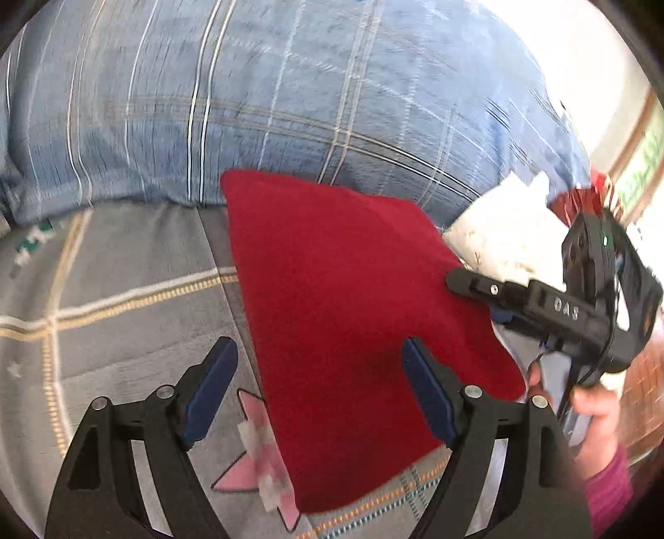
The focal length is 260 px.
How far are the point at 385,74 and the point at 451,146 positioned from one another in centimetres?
14.2

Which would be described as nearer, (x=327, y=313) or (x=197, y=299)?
(x=327, y=313)

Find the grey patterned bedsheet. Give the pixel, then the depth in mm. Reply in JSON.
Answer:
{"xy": [124, 299], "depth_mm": 153}

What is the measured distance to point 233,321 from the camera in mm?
176

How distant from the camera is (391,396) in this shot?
0.435 feet

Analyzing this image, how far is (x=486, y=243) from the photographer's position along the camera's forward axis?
1.051 ft

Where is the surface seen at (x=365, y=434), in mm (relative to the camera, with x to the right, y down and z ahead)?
(26, 93, 122)

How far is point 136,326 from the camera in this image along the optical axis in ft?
0.476

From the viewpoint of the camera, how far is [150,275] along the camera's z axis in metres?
0.175

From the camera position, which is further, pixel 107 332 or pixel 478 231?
pixel 478 231

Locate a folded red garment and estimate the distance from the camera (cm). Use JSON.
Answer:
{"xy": [344, 314], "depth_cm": 15.4}

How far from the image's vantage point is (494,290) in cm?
14.2

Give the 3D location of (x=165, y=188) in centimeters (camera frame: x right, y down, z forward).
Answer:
(-16.2, -8.8, 22.3)

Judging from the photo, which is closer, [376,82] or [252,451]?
[252,451]

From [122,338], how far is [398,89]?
36.2 centimetres

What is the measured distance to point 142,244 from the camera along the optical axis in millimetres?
191

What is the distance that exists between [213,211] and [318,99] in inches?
6.39

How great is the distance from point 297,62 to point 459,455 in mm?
298

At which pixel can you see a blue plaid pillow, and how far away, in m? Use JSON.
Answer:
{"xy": [248, 95], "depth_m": 0.194}

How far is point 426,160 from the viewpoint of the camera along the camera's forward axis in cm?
29.5
